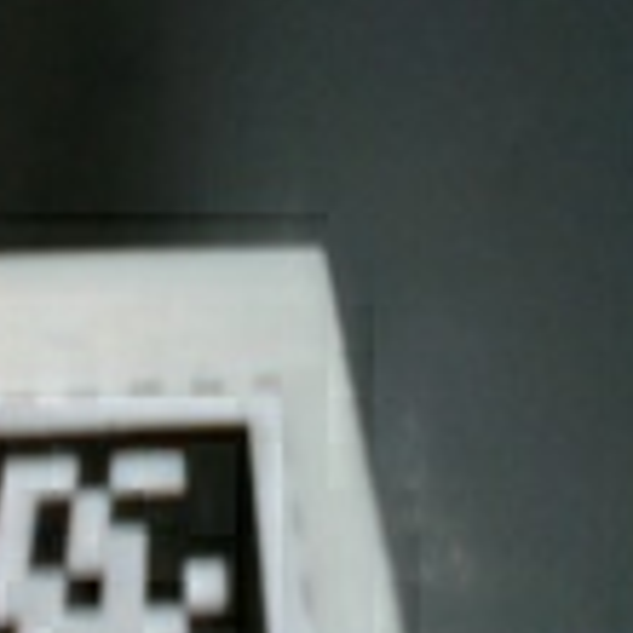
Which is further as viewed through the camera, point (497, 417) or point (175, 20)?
point (497, 417)

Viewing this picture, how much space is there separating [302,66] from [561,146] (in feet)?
0.131

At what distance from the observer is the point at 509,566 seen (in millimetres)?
158

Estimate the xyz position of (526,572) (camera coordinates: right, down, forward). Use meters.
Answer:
(0.035, 0.024, 0.159)

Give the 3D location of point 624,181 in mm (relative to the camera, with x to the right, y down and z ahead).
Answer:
(46, -12, 145)

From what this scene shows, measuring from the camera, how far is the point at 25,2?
0.122 m

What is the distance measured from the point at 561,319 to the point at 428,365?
0.068ft

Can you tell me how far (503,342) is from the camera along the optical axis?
148 millimetres

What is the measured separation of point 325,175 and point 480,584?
50 mm

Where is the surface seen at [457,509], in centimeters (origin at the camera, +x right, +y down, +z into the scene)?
(2.3, 1.8, 15.4)

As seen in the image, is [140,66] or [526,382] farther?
[526,382]

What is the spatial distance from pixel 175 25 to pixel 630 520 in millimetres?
89

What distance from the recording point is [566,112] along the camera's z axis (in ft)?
0.460

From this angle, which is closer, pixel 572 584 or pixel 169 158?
pixel 169 158

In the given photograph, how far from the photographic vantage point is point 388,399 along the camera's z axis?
0.147 metres

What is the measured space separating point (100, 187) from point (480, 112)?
5.6cm

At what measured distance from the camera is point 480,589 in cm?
15.8

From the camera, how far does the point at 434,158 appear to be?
0.139 m

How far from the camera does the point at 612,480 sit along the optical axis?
0.157 metres

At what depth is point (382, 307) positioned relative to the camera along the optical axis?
14.3 cm

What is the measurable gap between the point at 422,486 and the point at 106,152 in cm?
6.0
